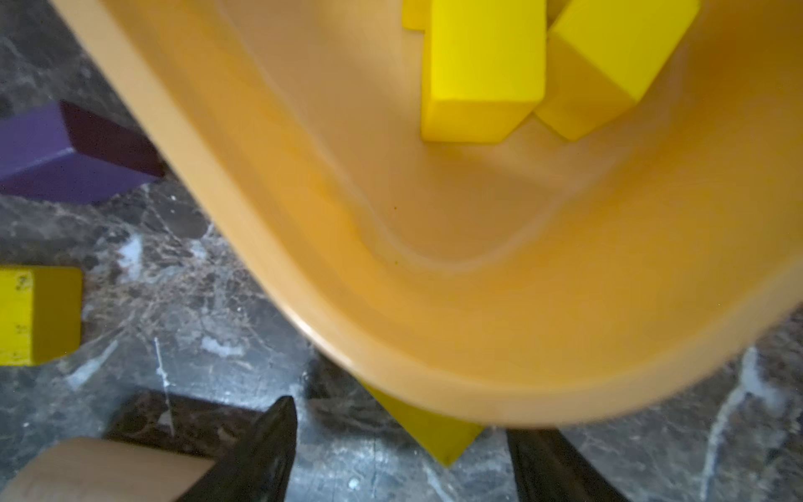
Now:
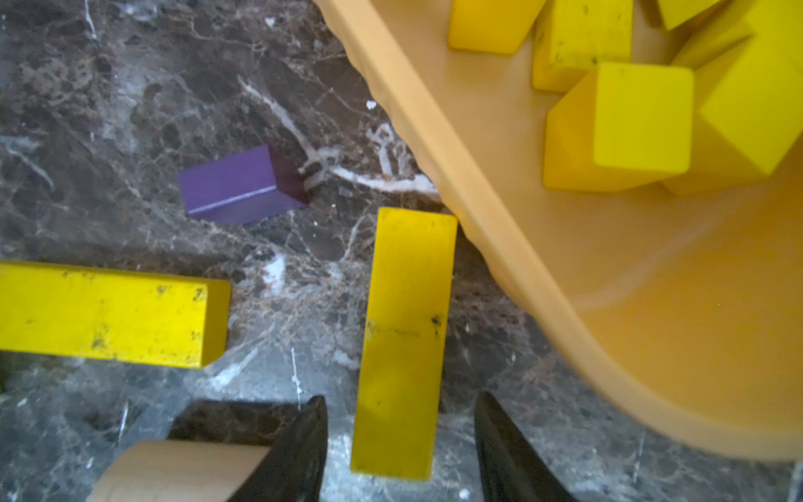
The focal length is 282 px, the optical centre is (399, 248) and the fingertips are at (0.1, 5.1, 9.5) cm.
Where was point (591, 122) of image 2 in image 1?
[431, 51]
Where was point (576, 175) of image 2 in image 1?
[442, 121]
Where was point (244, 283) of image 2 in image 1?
[97, 270]
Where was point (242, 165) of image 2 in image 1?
[32, 125]
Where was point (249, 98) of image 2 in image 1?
[90, 60]
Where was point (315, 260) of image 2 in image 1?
[175, 239]
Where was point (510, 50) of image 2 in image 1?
out of view
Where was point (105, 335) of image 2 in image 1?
out of view
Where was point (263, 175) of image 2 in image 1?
[56, 135]
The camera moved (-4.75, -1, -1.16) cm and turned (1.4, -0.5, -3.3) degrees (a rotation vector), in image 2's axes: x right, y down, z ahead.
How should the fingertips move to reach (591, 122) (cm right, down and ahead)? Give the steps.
Match in image 1: (431, 51)
Lens distortion: small
Without the rotation = (431, 51) rotated by (-1.4, 0.5, 3.3) degrees = (444, 63)
Disparity in x = 444 - 591 = -147 px
Pixels from centre = 444 - 399 = 45 px
Depth = (focal length * move right - pixels from centre * move ahead) / disparity = (282 * (-4.75) - 45 * (-1.16)) / (-147) = (-1339.5 - (-52.2)) / (-147) = -1287.3 / (-147) = 8.8 cm
Right of the camera ≈ 6.0 cm
Down from the camera ≈ -3.6 cm
Offset = (right, down, depth) - fingertips = (6.0, -3.6, 8.8) - (0.1, 5.1, 9.5) = (5.9, -8.7, -0.7) cm
Between the fingers? no
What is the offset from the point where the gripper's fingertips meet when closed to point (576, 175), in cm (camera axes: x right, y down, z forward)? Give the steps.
Match in image 1: (442, 121)
Lens distortion: small
Without the rotation = (442, 121) rotated by (-1.4, 0.5, 3.3) degrees = (451, 132)
Disparity in x = 451 - 576 = -125 px
Pixels from centre = 451 - 399 = 52 px
Depth = (focal length * move right - pixels from centre * move ahead) / disparity = (282 * (-4.75) - 52 * (-1.16)) / (-125) = (-1339.5 - (-60.32)) / (-125) = -1279.18 / (-125) = 10.2 cm
Right of the camera = (x - centre x) * depth / focal length = (576 - 399) * 10.2 / 282 = 6.4 cm
Down from the camera = (y - centre y) * depth / focal length = (175 - 248) * 10.2 / 282 = -2.6 cm
Offset = (right, down, depth) - fingertips = (6.4, -2.6, 10.2) - (0.1, 5.1, 9.5) = (6.3, -7.7, 0.7) cm
Between the fingers? no
